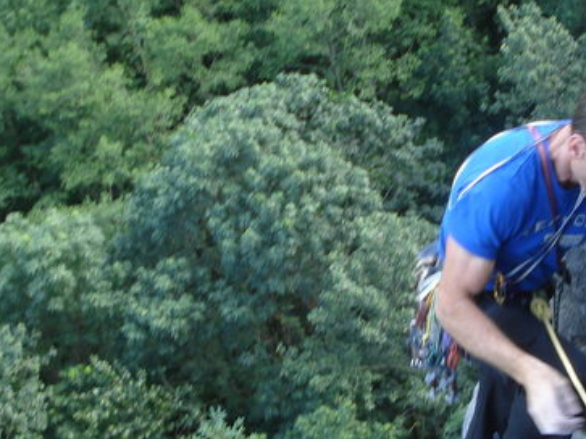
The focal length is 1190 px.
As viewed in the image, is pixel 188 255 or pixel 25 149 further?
pixel 25 149

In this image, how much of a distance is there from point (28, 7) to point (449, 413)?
14609 mm

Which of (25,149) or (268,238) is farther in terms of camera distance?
(25,149)

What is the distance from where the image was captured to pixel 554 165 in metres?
4.46

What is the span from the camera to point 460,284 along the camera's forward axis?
4658mm

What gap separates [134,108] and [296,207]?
7.66m

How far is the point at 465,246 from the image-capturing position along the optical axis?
4567 millimetres

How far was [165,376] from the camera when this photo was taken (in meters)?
18.9

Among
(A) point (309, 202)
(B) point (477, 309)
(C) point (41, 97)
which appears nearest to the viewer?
(B) point (477, 309)

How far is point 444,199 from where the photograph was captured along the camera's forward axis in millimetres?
21462

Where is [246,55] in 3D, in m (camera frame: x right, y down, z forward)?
(-0.98, -3.49, 25.56)

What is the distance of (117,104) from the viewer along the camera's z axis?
77.6 feet

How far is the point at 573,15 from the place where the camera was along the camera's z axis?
2455 cm

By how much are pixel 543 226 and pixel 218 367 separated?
48.5 ft

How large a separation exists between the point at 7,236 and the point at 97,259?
146 centimetres

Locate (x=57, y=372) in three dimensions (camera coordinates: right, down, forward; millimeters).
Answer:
(-3788, 2465, 19439)

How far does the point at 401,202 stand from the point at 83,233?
5414 millimetres

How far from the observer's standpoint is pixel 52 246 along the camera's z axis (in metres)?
18.4

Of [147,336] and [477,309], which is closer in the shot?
[477,309]

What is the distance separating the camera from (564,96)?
71.3 feet

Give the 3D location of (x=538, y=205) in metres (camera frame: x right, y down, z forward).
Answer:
(0.95, -0.05, 4.55)

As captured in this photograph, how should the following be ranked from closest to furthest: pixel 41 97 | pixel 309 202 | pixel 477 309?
pixel 477 309 → pixel 309 202 → pixel 41 97

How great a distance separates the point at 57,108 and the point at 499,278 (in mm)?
20287
